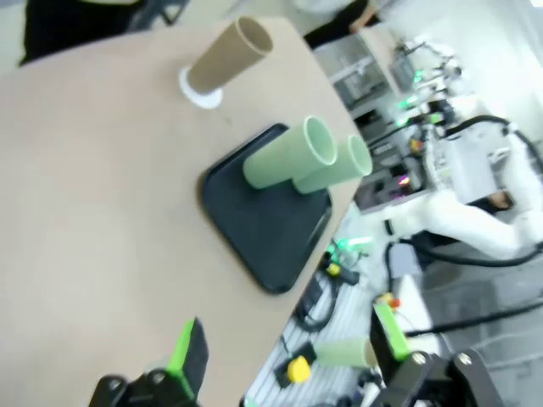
[request] What's the depth of point (135, 173) in this frame, in mm? No need to be exact.
[reply] 414 millimeters.
[request] Compared with point (81, 260), is point (337, 293) farther from the camera?
[reply] Yep.
[request] Compute the depth of point (183, 145) in camera coordinates. (Unit: mm) No need to be exact.
[reply] 491 millimeters.
[request] Quick sanity check: point (443, 242) more than 2000 millimeters out from the camera?
[reply] Yep.
